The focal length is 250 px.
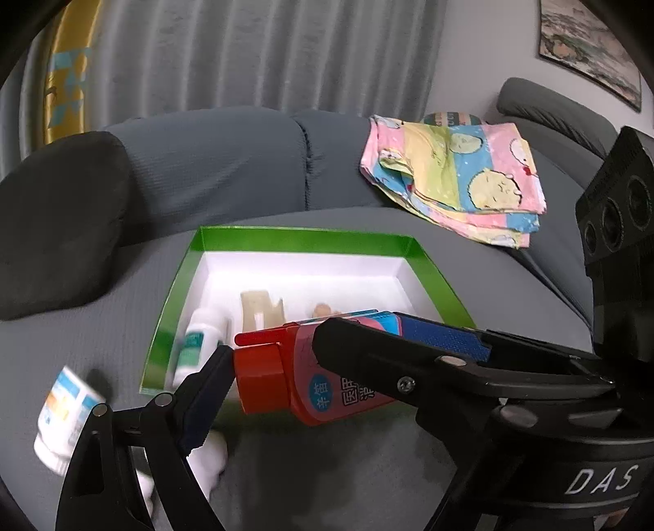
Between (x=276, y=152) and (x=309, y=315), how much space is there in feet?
1.173

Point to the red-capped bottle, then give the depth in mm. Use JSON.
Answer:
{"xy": [327, 384], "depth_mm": 104}

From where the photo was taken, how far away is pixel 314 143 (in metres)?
0.492

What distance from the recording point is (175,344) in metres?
0.182

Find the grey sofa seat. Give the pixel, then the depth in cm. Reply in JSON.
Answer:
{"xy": [368, 470], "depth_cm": 15.7}

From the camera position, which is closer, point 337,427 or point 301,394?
point 301,394

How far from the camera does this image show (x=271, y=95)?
2.431 ft

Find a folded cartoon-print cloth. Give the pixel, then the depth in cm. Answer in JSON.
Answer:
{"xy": [458, 172], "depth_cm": 63.0}

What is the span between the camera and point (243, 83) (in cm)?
65.5

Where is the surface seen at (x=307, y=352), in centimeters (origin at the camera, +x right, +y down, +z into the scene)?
(-0.7, 3.1, 10.3)

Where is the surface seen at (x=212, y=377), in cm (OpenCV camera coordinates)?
(-4.3, 3.8, 8.4)

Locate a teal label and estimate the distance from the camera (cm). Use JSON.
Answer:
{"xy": [196, 339], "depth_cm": 18.9}

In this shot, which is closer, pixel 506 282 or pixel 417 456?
pixel 417 456

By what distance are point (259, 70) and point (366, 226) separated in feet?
2.351

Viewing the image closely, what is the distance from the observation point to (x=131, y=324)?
0.222 meters

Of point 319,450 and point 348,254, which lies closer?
point 319,450

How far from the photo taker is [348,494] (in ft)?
0.456

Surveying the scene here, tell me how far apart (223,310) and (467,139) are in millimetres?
816

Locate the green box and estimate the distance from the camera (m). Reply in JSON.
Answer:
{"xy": [286, 237], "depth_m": 0.289}

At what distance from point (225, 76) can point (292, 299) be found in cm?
84.5

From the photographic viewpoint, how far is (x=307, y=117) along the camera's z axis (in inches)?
20.24

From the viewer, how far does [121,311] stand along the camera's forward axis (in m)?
0.230
